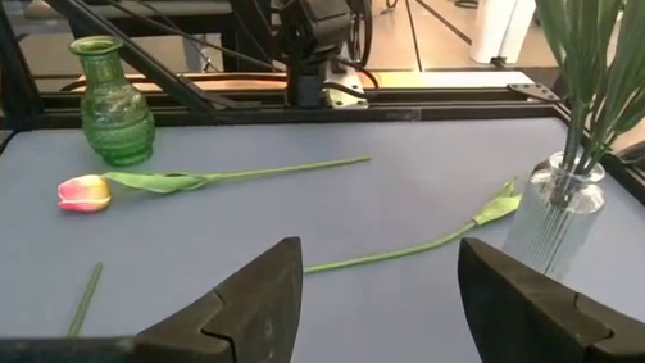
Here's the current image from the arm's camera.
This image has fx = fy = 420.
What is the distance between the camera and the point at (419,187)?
46 cm
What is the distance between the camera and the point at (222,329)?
6 cm
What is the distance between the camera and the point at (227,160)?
50 cm
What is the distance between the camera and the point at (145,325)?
32 cm
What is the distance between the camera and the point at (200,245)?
39 cm
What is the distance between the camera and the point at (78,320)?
32 cm
